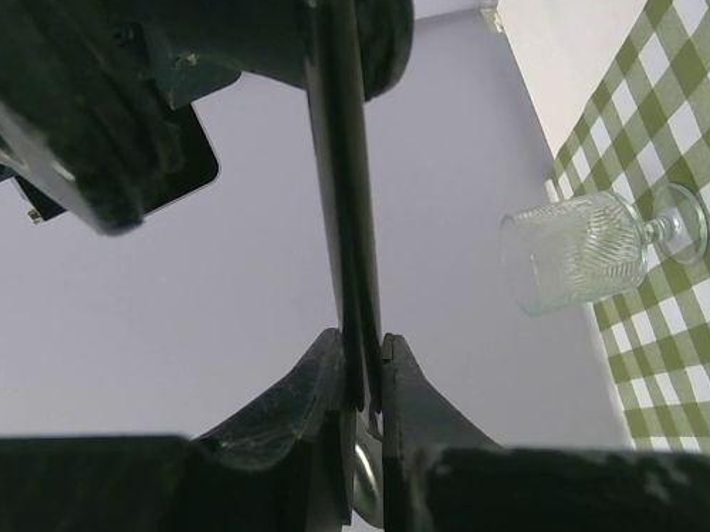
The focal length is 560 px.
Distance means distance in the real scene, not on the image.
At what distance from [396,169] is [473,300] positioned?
161mm

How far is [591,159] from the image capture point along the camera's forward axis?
0.457 meters

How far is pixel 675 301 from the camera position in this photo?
0.380 metres

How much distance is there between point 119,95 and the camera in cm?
4.5

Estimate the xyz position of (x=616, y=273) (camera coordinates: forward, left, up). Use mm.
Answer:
(324, -158, -4)

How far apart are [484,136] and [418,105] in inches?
3.21

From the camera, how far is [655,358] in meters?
0.424

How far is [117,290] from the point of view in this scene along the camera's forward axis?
57.2cm

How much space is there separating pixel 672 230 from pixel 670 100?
0.271 ft

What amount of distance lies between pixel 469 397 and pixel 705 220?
26.7 cm

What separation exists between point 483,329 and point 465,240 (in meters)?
0.094

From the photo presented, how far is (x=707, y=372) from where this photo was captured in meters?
0.359

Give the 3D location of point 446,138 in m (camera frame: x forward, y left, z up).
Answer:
(0.598, -0.099, 0.138)

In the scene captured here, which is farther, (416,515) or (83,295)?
(83,295)

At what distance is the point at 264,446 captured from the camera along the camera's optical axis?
7.4cm

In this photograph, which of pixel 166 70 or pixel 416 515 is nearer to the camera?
pixel 416 515

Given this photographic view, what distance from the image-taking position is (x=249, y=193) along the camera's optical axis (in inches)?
23.39

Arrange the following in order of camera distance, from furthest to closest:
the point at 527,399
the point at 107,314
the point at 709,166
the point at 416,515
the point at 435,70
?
the point at 435,70, the point at 107,314, the point at 527,399, the point at 709,166, the point at 416,515

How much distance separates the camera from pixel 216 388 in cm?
53.7

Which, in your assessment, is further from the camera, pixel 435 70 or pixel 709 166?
pixel 435 70

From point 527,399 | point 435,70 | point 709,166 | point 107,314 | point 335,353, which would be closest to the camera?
point 335,353

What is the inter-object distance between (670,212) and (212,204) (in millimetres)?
430

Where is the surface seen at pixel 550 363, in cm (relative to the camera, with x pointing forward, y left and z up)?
(52.0, -18.7, -9.4)
